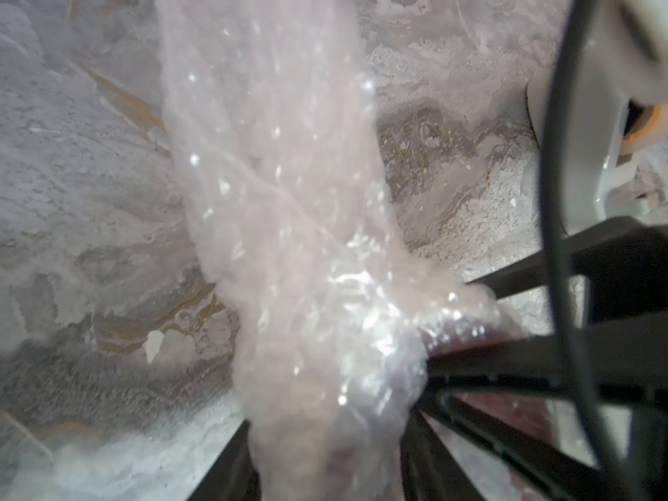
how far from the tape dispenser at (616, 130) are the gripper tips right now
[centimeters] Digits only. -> 23.3
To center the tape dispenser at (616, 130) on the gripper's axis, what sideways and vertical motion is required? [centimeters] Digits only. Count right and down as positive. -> [17.9, -7.4]
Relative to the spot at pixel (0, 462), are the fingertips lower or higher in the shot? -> higher
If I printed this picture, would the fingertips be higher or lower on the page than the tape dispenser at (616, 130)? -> lower
